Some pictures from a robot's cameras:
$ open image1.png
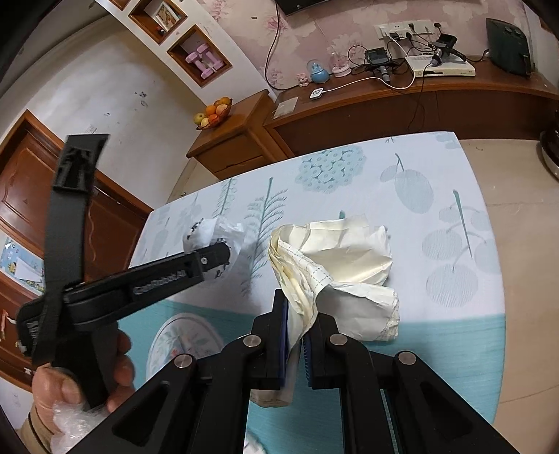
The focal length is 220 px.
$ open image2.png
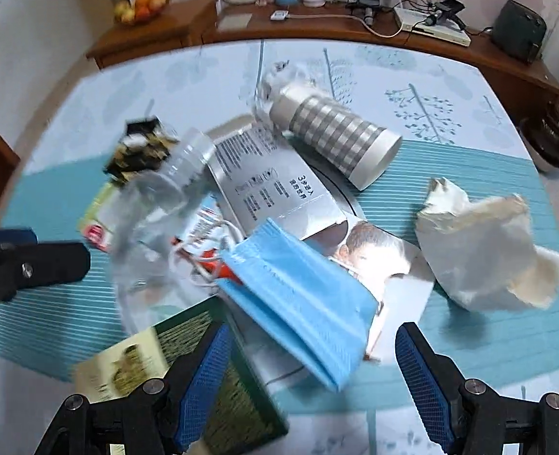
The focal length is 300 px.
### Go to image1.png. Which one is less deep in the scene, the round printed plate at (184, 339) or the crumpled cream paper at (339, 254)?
Should be the crumpled cream paper.

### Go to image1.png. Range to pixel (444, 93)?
Estimated at 0.656 meters.

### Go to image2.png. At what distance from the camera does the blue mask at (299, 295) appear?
Close to 0.146 meters.

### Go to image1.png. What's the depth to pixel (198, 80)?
The depth is 1.217 meters.

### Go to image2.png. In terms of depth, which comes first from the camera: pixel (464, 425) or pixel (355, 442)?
Pixel (464, 425) is closer.

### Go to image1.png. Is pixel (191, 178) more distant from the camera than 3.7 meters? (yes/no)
No.

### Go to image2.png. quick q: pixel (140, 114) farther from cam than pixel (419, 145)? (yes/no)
Yes.

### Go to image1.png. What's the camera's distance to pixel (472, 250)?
Approximately 0.124 meters.

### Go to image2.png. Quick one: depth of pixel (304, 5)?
It's about 1.165 meters away.

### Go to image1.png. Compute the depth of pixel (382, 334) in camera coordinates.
Approximately 0.113 meters.

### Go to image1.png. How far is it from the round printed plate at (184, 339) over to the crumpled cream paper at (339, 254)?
I'd say 0.223 meters.

